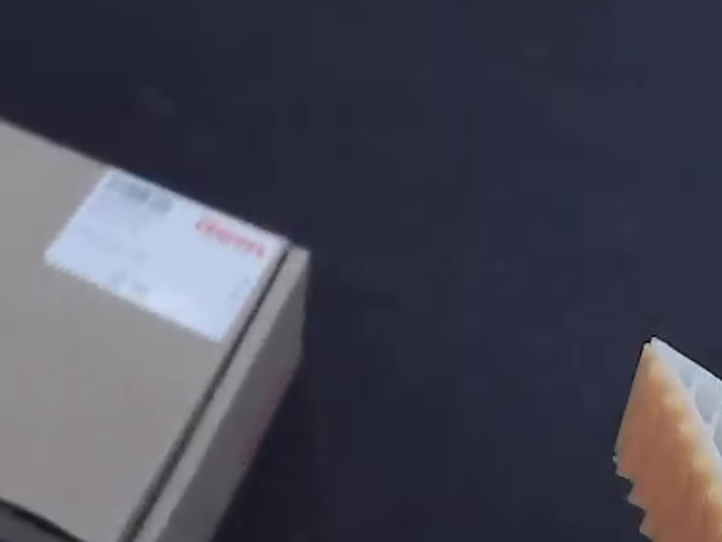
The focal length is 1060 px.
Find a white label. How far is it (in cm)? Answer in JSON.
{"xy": [169, 255], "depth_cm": 35.3}
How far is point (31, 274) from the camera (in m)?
0.35
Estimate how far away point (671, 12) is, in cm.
54.7
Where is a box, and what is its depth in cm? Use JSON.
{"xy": [67, 338], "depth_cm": 33.6}
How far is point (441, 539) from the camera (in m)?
0.39
